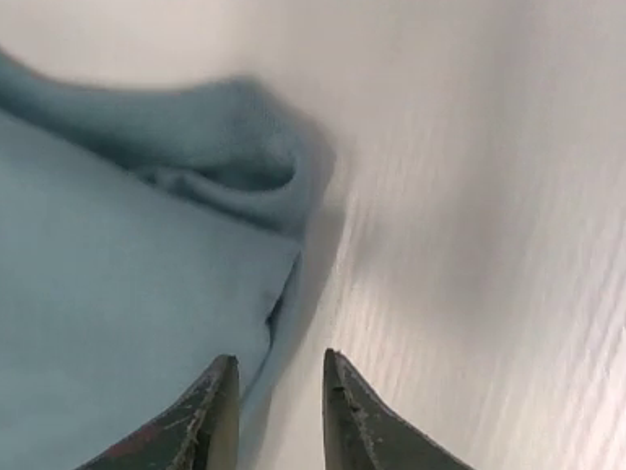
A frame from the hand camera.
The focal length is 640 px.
(1) For this image, determine the depth of point <213, 352>. Tell me briefly.
Solution: Its depth is about 19.9 centimetres.
(2) Report the point-to-point distance between point <508, 69> and point <213, 352>. Tell me briefly.
Solution: 11.9 centimetres or so.
(3) Along the optical axis, what's the offset from point <117, 461> to point <348, 186>? Tell me briefly.
Solution: The gap is 11.2 centimetres.
(4) Along the viewing direction, how far away is point <225, 287>? Tell me briefly.
Solution: About 19.5 centimetres from the camera.
(5) Point <508, 69> nearer to the lens than point <135, 311>?
Solution: Yes.
(6) Where along the depth axis is point <464, 117>, counting from the camera? Tell me briefly.
Solution: 18.0 centimetres or so.
(7) What is the direct line distance between point <225, 287> and point <464, 117>? Tell me briefly.
Solution: ~8.5 centimetres
